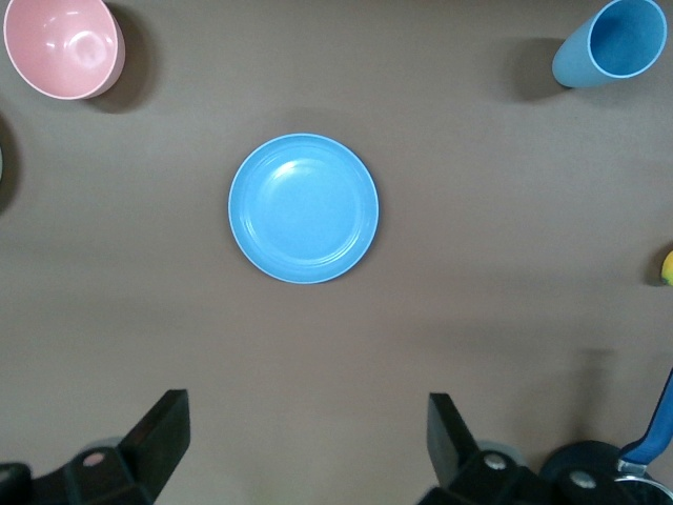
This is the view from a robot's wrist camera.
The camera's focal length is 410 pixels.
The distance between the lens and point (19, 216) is 57.6 centimetres.
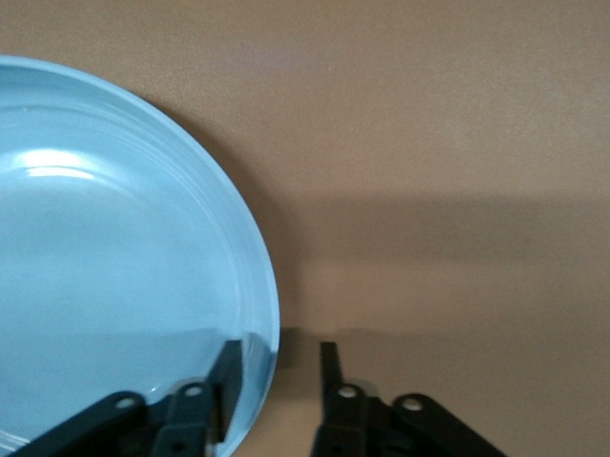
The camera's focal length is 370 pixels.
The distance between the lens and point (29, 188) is 15.4 centimetres.
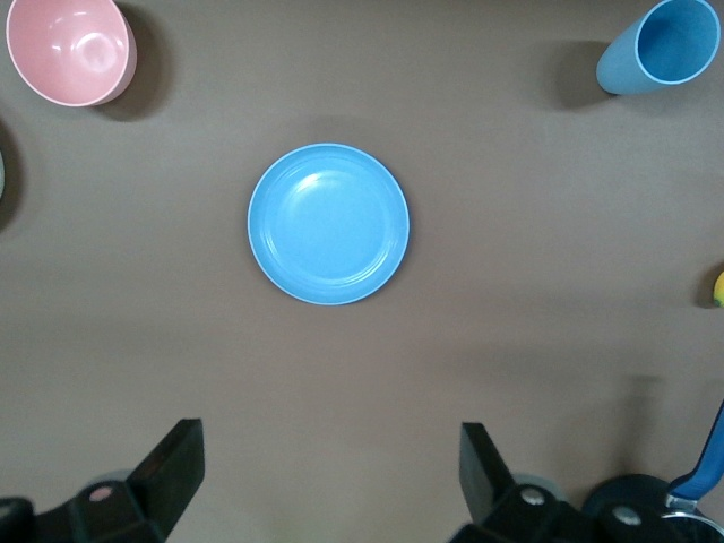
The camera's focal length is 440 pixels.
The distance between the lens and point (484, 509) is 11.8 centimetres.
